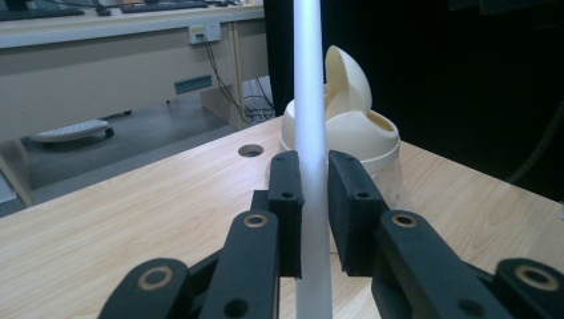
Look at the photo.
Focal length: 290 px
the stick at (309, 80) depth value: 0.11 metres.
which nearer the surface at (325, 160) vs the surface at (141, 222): The surface at (325, 160).
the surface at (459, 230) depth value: 0.38 metres.
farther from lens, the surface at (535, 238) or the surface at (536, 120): The surface at (536, 120).
